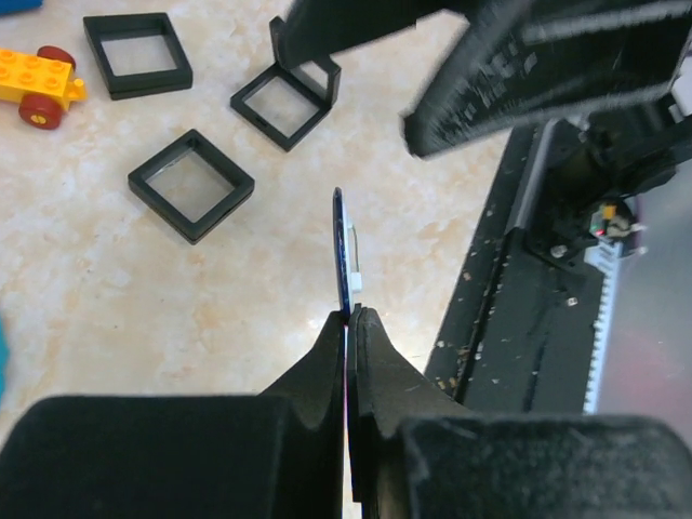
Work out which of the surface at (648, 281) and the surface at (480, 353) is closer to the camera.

surface at (480, 353)

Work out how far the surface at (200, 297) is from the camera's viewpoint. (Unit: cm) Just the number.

35.8

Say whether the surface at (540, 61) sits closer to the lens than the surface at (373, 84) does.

yes

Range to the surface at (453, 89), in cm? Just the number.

11.1

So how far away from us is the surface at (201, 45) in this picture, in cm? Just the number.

44.1

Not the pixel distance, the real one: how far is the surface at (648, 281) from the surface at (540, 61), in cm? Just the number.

48.6

